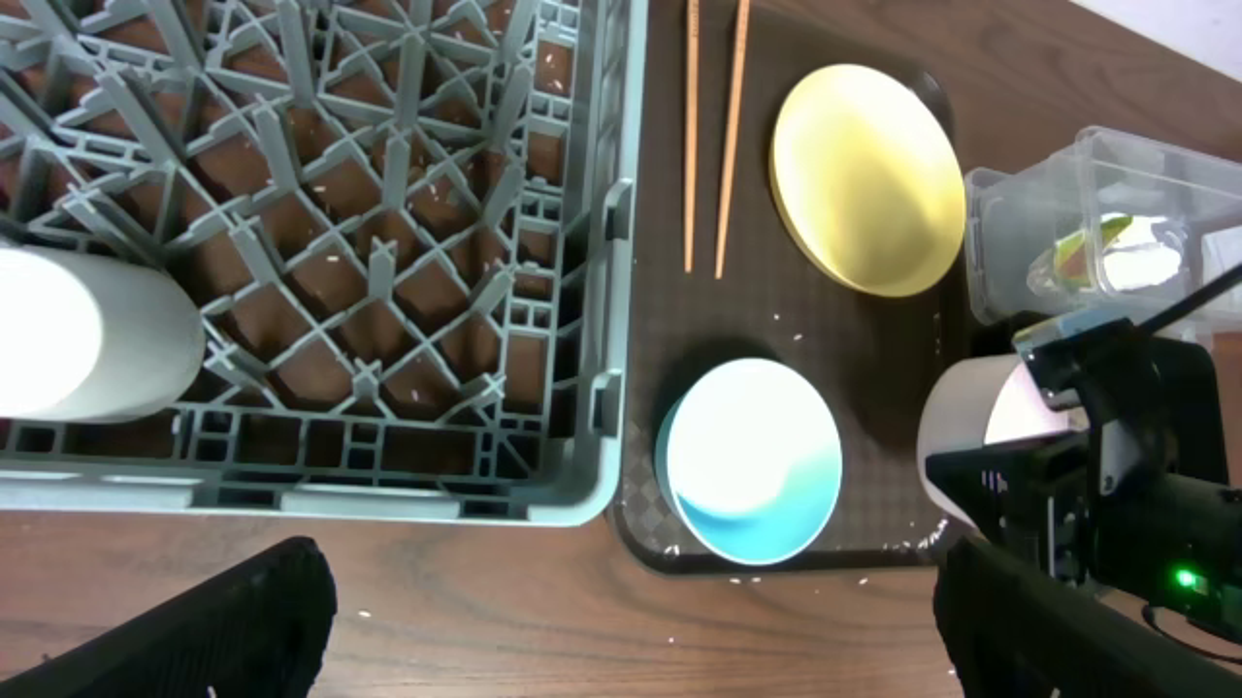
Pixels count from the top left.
* **the light-blue bowl span across:** 116 millimetres.
* **shallower of the yellow plate and the light-blue bowl:** The light-blue bowl.
* **spatial distance the small white cup near (101, 322) to the black tray near (868, 346):** 446 millimetres.
* **the black tray z distance from camera:** 472 millimetres.
* **d(the light-blue bowl near (748, 443), the yellow plate near (868, 192)):** 228 millimetres.
* **estimated depth of the small white cup near (101, 322):** 222 millimetres.
